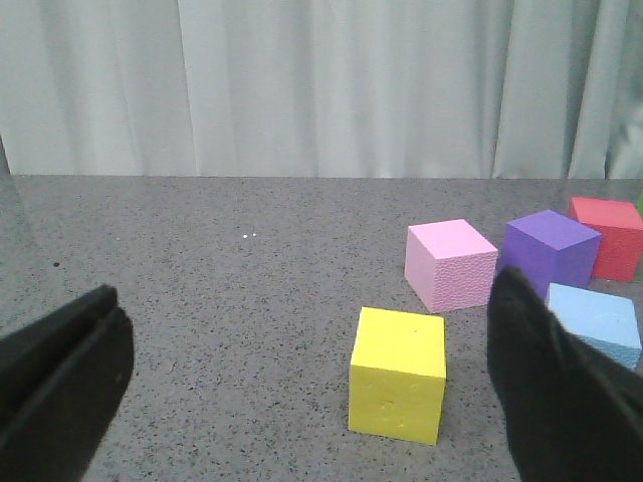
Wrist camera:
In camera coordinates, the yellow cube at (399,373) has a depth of 12.3 inches.
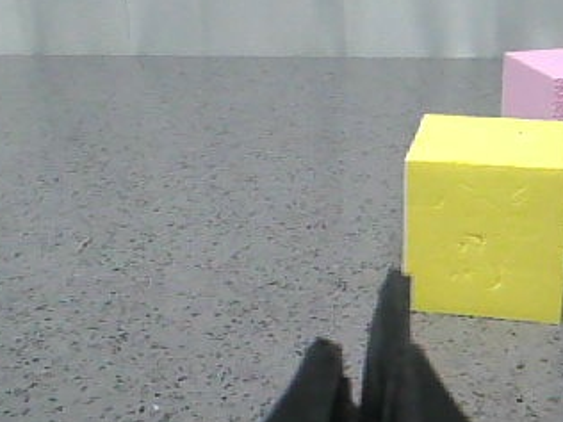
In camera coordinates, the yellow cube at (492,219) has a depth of 12.2 inches.
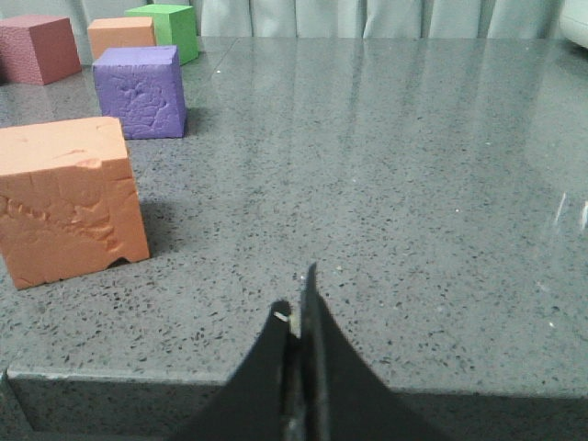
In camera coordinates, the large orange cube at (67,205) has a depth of 8.1 inches.
